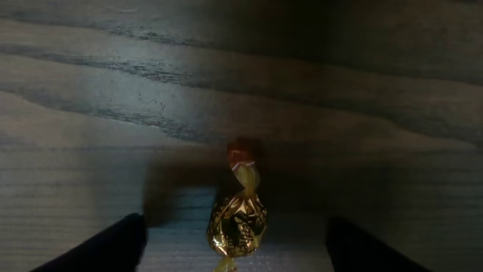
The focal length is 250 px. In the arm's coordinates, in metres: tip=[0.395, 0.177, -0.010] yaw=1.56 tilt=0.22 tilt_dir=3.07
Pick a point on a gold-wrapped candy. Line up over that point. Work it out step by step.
Gold-wrapped candy: pixel (238, 219)
Going straight down, the gripper lands at: (240, 214)
Error right in the image: about -0.001 m
Error up in the image: about 0.005 m (measured in the arm's xy plane; from this camera angle, the point appears below the landing spot)
Image right, in the arm's axes = (cos(yaw), sin(yaw)) = (cos(1.56), sin(1.56)) = (0.011, 1.000)
Image up, in the arm's axes = (-sin(yaw), cos(yaw)) = (-1.000, 0.011)
Move = error right * image right + error up * image up = -0.001 * (0.011, 1.000) + 0.005 * (-1.000, 0.011) = (-0.005, -0.001) m
Goal = tip + move = (0.395, 0.177) + (-0.005, -0.001) = (0.390, 0.176) m
Distance to move = sqrt((-0.005)^2 + (-0.001)^2) = 0.005 m
Lined up before moving (within 0.02 m)? 0.005 < 0.02, so yes
